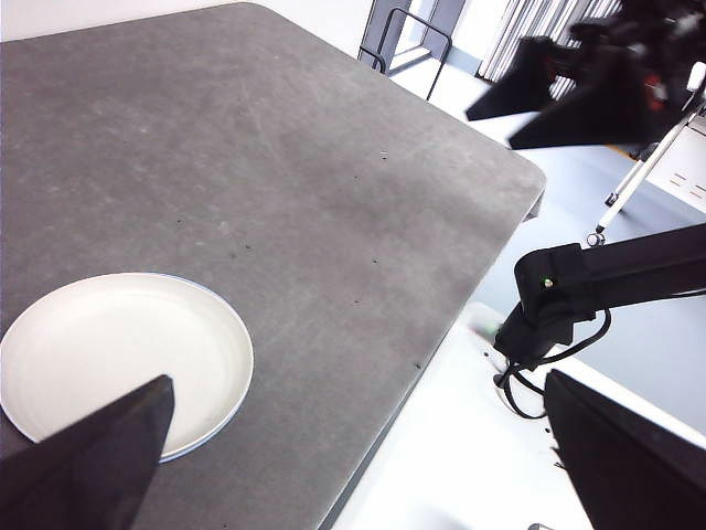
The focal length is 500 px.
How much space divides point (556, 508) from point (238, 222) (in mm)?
473

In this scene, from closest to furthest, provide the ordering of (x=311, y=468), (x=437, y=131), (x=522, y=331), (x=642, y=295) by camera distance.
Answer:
1. (x=311, y=468)
2. (x=642, y=295)
3. (x=522, y=331)
4. (x=437, y=131)

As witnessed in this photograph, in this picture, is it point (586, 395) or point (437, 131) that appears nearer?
point (586, 395)

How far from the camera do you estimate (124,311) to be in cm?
49.5

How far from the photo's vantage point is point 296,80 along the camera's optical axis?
955mm

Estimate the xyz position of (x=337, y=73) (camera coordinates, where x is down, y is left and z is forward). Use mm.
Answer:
(-392, 50, 1026)

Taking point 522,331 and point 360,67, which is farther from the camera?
point 360,67

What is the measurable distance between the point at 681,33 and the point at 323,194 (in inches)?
18.89

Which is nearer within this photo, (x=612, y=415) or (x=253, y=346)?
(x=612, y=415)

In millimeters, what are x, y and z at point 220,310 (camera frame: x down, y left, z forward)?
(47, 146, 518)

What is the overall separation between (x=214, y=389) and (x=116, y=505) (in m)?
0.385

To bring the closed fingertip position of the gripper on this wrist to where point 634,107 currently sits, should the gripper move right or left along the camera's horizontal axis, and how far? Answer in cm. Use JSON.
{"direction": "right", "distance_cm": 17.7}

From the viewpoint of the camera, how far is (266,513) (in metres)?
0.409

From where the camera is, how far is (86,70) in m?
0.768

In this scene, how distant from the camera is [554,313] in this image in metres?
0.529

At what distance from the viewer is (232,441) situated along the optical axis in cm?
44.2

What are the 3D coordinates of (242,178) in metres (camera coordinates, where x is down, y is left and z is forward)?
(-0.122, 0.167, 0.700)

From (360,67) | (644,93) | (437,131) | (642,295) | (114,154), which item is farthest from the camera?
(360,67)

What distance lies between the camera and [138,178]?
63.8 cm

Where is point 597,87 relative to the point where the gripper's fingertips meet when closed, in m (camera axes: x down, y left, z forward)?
(-0.145, -0.152, 0.204)

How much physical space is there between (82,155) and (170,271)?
22.3 centimetres

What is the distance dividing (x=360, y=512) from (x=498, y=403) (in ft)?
0.667

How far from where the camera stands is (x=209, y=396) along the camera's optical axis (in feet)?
1.508

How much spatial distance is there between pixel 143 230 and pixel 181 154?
16.4cm

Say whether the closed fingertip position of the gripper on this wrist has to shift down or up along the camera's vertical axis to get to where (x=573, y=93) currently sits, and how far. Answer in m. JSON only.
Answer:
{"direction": "up", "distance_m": 0.145}

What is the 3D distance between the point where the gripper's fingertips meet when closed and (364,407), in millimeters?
397

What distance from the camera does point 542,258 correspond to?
54.3 centimetres
